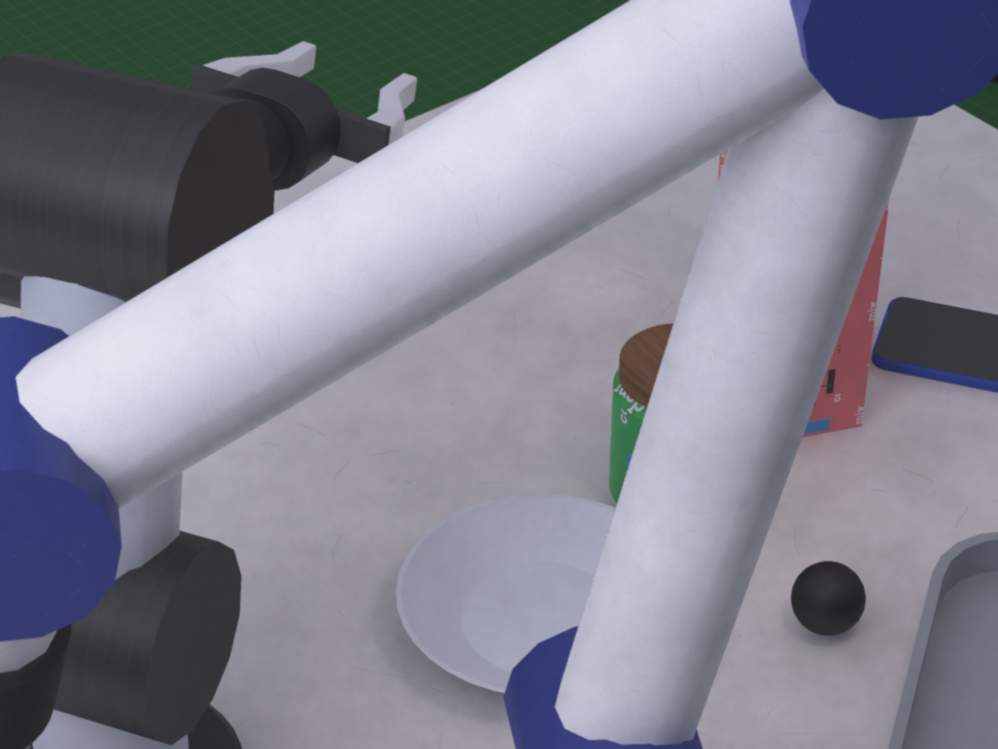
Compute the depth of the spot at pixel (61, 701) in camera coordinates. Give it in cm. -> 113 cm
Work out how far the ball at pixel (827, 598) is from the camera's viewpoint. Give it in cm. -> 132 cm
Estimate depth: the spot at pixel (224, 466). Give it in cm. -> 145 cm
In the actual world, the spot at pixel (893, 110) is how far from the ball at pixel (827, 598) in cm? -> 55 cm
